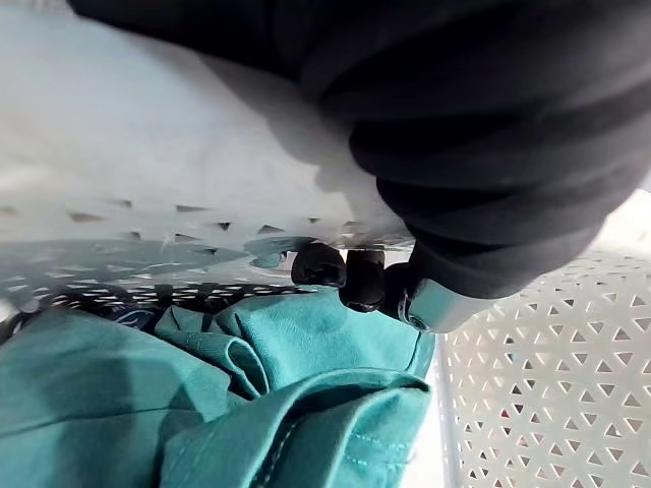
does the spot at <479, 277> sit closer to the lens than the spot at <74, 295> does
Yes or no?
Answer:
Yes
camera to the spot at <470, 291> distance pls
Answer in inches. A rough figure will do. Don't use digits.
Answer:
Four inches
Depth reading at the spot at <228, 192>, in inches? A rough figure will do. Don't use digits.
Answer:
Three inches
